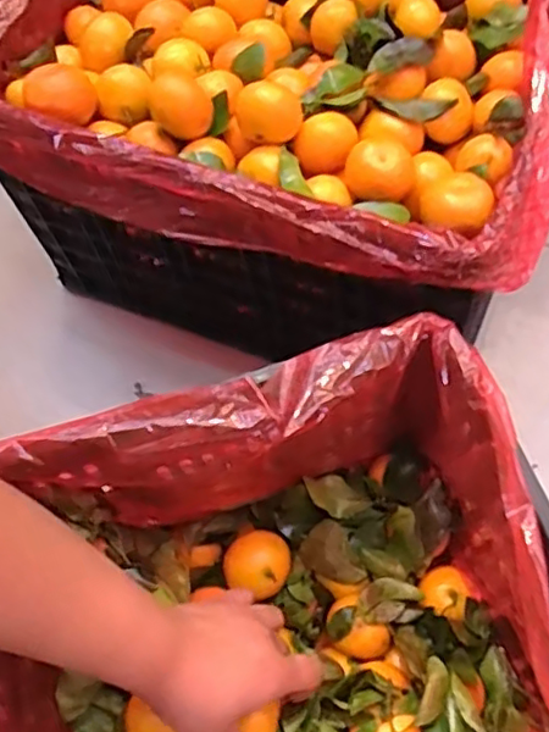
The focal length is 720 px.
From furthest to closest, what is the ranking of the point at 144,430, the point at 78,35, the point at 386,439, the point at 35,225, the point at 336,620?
the point at 35,225, the point at 78,35, the point at 386,439, the point at 336,620, the point at 144,430

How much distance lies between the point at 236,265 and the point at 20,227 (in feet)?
1.122

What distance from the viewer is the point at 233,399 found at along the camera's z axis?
44.9 cm

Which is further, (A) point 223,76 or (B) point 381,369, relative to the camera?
(A) point 223,76

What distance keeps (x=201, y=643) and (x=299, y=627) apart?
0.158m

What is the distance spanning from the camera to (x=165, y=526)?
557 mm

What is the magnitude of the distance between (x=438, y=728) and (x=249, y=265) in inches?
15.78

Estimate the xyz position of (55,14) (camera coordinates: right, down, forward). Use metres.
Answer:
(-0.196, -0.316, 0.675)

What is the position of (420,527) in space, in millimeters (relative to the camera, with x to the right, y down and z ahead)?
(114, 126, 550)

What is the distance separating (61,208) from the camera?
0.682m

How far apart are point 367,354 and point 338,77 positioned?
25.7 cm

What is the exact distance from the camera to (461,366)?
451 millimetres

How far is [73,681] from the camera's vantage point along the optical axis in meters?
0.456

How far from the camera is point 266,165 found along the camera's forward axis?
560 mm

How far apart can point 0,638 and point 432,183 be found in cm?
42.2

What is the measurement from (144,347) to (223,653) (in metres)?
0.434

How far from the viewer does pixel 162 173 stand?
555 mm

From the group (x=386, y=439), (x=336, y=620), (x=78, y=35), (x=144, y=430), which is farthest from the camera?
(x=78, y=35)

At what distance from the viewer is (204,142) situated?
57.8 cm

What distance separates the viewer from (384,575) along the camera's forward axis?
0.551m

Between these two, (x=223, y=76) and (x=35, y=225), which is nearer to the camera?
(x=223, y=76)

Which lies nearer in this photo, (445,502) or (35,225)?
(445,502)

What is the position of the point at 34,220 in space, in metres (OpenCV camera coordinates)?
(-0.233, -0.142, 0.726)
